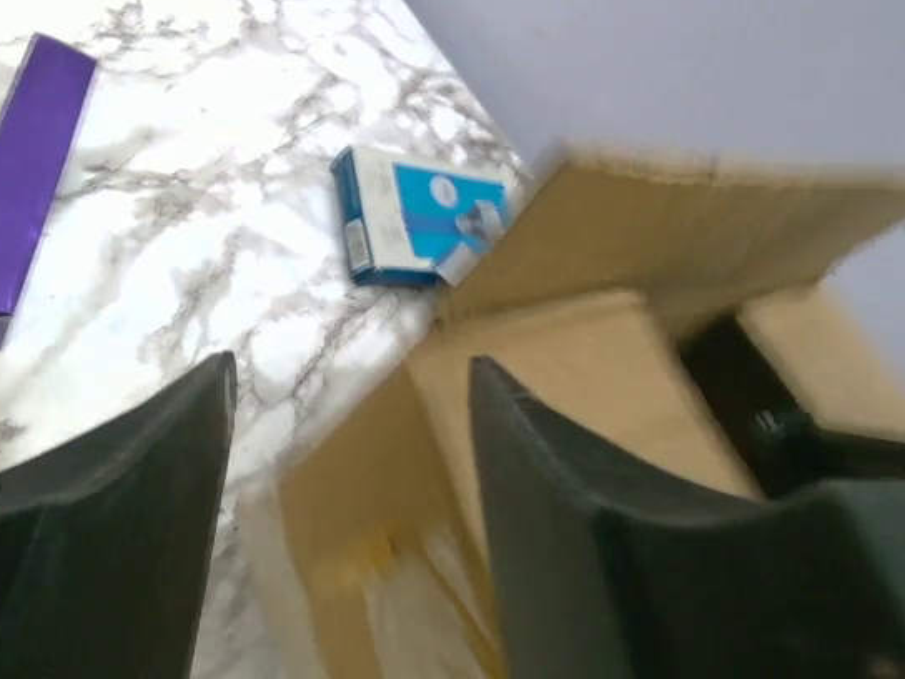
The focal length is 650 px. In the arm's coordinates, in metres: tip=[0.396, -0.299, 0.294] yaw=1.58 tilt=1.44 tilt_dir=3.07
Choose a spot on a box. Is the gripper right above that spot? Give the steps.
Box: at (420, 220)
Going straight down, the gripper lands at: (105, 546)
Error right in the picture ~ 0.193 m
Error up in the picture ~ 0.270 m
Picture right, in the arm's axes = (cos(yaw), sin(yaw)) = (cos(1.58), sin(1.58)) = (-0.009, 1.000)
Picture up, in the arm's axes = (-sin(yaw), cos(yaw)) = (-1.000, -0.009)
Move = error right * picture right + error up * picture up = 0.193 * (-0.009, 1.000) + 0.270 * (-1.000, -0.009) = (-0.272, 0.191) m
Goal = tip + move = (0.396, -0.299) + (-0.272, 0.191) = (0.124, -0.108) m
Length of the move = sqrt((-0.272)**2 + 0.191**2) = 0.332 m
Lined up (within 0.02 m)? 0.332 >= 0.02, so no
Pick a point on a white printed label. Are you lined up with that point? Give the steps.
White printed label: at (358, 247)
Going straight down, the gripper lands at: (105, 546)
Error right in the picture ~ 0.140 m
Error up in the picture ~ 0.230 m
Picture right, in the arm's axes = (cos(yaw), sin(yaw)) = (cos(1.58), sin(1.58)) = (-0.009, 1.000)
Picture up, in the arm's axes = (-sin(yaw), cos(yaw)) = (-1.000, -0.009)
Move = error right * picture right + error up * picture up = 0.140 * (-0.009, 1.000) + 0.230 * (-1.000, -0.009) = (-0.231, 0.138) m
Goal = tip + move = (0.396, -0.299) + (-0.231, 0.138) = (0.165, -0.161) m
Length of the move = sqrt((-0.231)**2 + 0.138**2) = 0.269 m
Lined up (within 0.02 m)? 0.269 >= 0.02, so no
